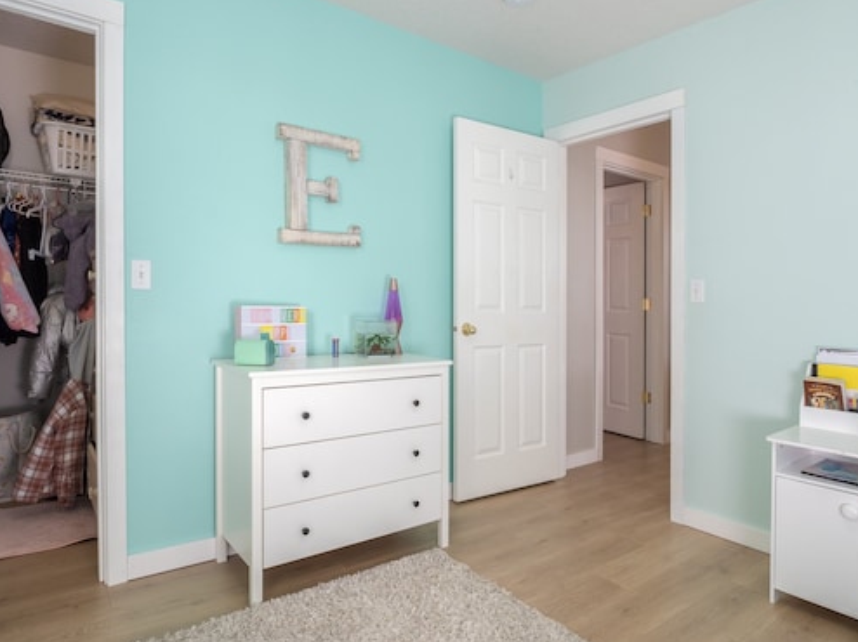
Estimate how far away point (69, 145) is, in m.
2.963
